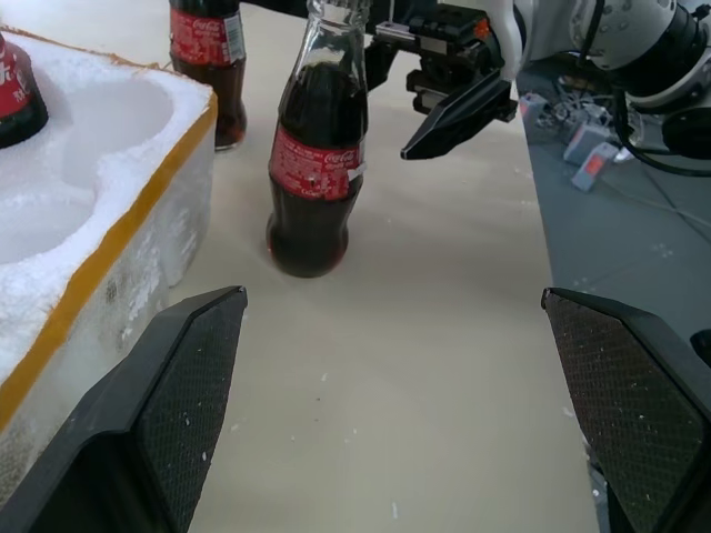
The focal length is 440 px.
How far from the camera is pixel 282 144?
238mm

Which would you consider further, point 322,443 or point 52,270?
point 322,443

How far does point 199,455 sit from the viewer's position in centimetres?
7.3

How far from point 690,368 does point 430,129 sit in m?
0.199

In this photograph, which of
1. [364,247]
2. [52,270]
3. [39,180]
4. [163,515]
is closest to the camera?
[163,515]

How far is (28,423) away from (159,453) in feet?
0.384

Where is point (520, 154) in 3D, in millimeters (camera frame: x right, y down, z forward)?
(178, -121, 467)

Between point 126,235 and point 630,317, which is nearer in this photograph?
point 630,317

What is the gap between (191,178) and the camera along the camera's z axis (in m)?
0.241

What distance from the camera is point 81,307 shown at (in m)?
0.158

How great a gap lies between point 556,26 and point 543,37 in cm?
1.0

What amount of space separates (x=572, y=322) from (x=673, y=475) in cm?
3.5

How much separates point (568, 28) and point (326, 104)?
0.194 meters

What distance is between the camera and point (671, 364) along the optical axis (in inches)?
2.54

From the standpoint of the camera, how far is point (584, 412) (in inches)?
3.36

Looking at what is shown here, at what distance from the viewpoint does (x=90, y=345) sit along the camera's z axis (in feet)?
0.568

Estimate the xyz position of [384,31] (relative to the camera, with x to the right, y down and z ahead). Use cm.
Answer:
(2.1, -15.3, 28.2)

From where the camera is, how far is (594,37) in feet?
0.961

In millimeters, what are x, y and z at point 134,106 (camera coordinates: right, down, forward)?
(-121, -91, 244)

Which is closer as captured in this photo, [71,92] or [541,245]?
[71,92]

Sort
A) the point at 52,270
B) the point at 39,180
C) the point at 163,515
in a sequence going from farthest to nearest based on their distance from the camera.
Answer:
the point at 39,180, the point at 52,270, the point at 163,515

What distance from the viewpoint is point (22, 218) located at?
7.94 inches

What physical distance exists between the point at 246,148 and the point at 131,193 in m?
0.212
